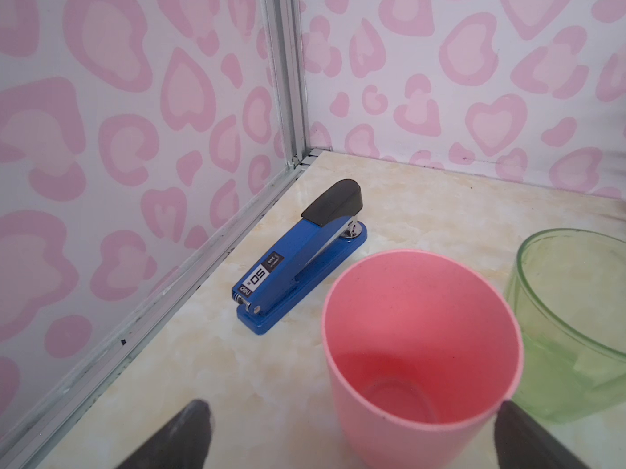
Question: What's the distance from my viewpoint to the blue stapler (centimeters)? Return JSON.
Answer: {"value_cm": 24.3}

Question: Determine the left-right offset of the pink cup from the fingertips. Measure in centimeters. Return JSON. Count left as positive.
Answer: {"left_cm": -4.5}

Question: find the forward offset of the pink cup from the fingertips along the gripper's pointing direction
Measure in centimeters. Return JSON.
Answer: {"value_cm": 7.8}

